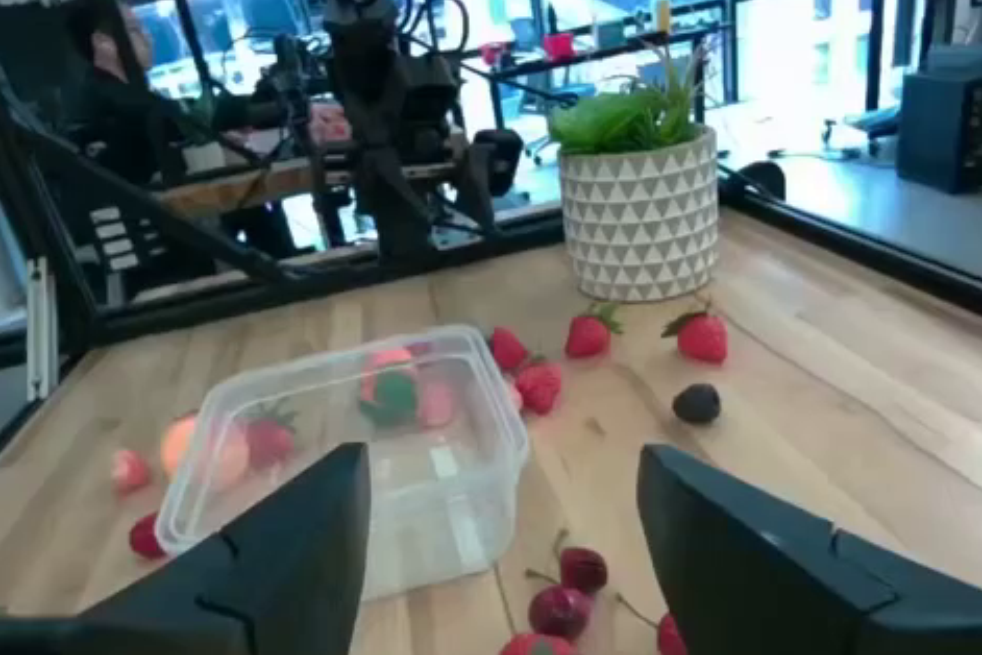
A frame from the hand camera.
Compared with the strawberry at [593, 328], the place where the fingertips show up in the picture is lower.
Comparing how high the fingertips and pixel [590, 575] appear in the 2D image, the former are higher.
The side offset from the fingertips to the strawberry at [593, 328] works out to 9.0 cm right.
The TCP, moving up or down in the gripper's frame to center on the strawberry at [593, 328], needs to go 9.9 cm down.
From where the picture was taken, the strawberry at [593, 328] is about 50.5 cm away.
